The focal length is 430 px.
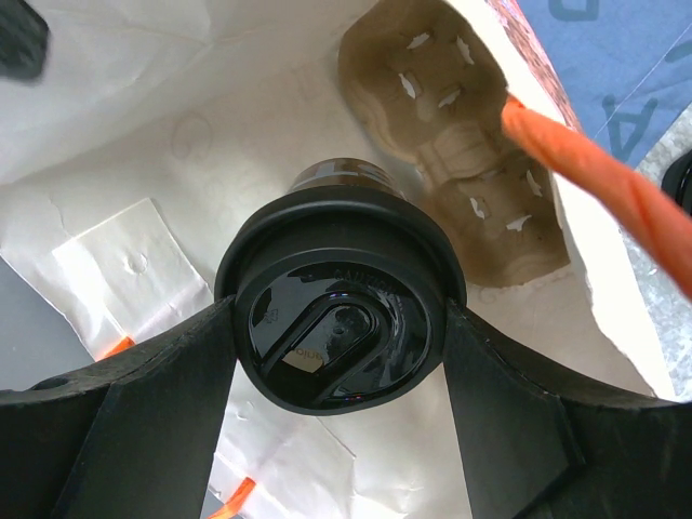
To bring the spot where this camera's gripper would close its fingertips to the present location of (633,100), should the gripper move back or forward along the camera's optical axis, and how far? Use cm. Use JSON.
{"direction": "forward", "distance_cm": 20.6}

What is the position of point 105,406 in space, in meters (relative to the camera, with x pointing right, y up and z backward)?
(-0.042, -0.025, -0.070)

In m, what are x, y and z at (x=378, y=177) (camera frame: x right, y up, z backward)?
(0.010, 0.033, -0.177)

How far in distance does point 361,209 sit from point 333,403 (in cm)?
7.3

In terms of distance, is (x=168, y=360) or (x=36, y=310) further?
(x=36, y=310)

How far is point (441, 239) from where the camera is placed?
0.14 m

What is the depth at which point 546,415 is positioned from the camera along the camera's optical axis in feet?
0.22

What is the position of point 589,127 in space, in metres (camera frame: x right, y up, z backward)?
(0.199, 0.110, -0.356)

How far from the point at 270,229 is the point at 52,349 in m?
0.32

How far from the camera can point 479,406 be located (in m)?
0.10

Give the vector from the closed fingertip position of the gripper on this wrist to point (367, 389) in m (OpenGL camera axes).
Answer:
(0.010, -0.030, -0.005)

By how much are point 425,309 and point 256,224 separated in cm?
6.0

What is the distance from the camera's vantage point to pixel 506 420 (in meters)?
0.09

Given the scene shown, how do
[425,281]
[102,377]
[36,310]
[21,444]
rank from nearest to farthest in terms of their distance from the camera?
[21,444], [102,377], [425,281], [36,310]

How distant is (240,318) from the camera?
5.31 inches

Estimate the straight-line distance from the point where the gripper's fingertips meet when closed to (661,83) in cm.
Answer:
37.3

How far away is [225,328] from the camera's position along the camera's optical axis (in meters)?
0.13

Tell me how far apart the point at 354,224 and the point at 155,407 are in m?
0.07

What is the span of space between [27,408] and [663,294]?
0.49m

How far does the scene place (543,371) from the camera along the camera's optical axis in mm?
85

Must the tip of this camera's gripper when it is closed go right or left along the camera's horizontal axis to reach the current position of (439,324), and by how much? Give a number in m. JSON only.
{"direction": "right", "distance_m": 0.033}

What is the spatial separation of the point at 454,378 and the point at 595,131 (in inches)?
12.66

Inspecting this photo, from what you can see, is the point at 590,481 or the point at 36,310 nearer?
the point at 590,481

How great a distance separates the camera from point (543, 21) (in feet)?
1.09

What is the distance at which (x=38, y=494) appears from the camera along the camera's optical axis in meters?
0.06

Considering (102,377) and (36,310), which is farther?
(36,310)

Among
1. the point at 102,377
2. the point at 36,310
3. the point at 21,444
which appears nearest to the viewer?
the point at 21,444
